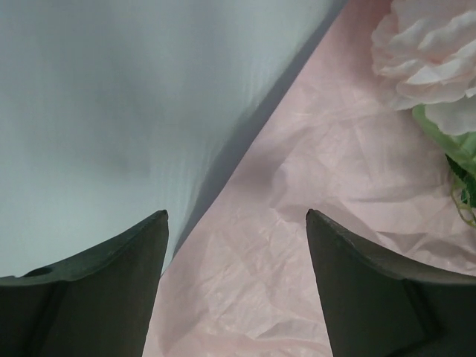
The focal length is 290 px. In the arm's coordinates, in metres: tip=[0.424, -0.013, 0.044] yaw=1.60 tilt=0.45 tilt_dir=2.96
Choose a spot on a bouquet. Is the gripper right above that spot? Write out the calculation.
Bouquet: pixel (424, 42)
Where the gripper would land: (232, 189)
Error right in the image ≈ 0.072 m
Error up in the image ≈ 0.080 m
Image right, in the arm's axes = (cos(yaw), sin(yaw)) = (cos(1.60), sin(1.60)) = (-0.029, 1.000)
Image up, in the arm's axes = (-sin(yaw), cos(yaw)) = (-1.000, -0.029)
Move = error right × image right + error up × image up = 0.072 × (-0.029, 1.000) + 0.080 × (-1.000, -0.029) = (-0.082, 0.070) m
Target = tip + move = (0.424, -0.013) + (-0.082, 0.070) = (0.342, 0.057) m
Distance to move = √((-0.082)² + 0.070²) = 0.108 m
Lined up (within 0.02 m)? 0.108 ≥ 0.02, so no
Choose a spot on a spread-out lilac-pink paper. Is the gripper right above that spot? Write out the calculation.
Spread-out lilac-pink paper: pixel (332, 152)
Where the gripper would land: (232, 189)
Error right in the image ≈ 0.059 m
Error up in the image ≈ 0.021 m
Image right, in the arm's axes = (cos(yaw), sin(yaw)) = (cos(1.60), sin(1.60)) = (-0.029, 1.000)
Image up, in the arm's axes = (-sin(yaw), cos(yaw)) = (-1.000, -0.029)
Move = error right × image right + error up × image up = 0.059 × (-0.029, 1.000) + 0.021 × (-1.000, -0.029) = (-0.023, 0.058) m
Target = tip + move = (0.424, -0.013) + (-0.023, 0.058) = (0.401, 0.045) m
Distance to move = √((-0.023)² + 0.058²) = 0.062 m
Lined up (within 0.02 m)? 0.062 ≥ 0.02, so no
